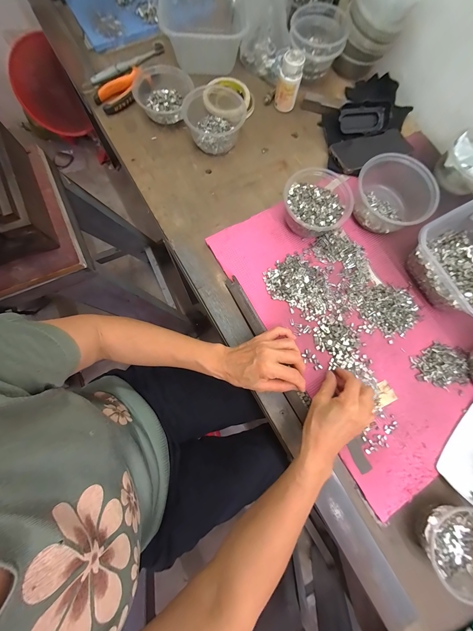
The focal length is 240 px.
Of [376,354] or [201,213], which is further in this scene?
[201,213]

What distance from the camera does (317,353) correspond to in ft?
1.32

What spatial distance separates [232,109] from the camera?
1.614ft

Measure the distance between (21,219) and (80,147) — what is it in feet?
4.07

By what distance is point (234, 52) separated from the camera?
493 mm

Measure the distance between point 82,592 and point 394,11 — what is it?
94.6 centimetres

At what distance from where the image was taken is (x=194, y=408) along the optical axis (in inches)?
20.16

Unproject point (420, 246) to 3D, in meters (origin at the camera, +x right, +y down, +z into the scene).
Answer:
(0.310, -0.116, 0.410)

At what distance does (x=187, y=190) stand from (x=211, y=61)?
0.28 meters

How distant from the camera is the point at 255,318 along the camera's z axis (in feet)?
1.32

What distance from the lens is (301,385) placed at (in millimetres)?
348

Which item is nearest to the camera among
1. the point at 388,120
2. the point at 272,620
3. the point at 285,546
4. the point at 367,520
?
the point at 285,546

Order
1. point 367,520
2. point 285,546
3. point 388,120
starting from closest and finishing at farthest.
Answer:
point 285,546 → point 367,520 → point 388,120

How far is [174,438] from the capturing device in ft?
1.61

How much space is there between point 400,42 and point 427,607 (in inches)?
38.68

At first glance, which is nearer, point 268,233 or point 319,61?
point 268,233

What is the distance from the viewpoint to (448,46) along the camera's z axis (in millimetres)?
471

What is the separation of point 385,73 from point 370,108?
12.8 centimetres

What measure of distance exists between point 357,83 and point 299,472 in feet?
2.60

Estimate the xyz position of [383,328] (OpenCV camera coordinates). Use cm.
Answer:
(25.4, 2.2, 41.7)

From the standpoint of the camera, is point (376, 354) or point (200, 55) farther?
point (200, 55)

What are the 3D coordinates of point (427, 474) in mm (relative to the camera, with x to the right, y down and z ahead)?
(294, 245, 371)

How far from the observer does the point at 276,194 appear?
48.3 cm
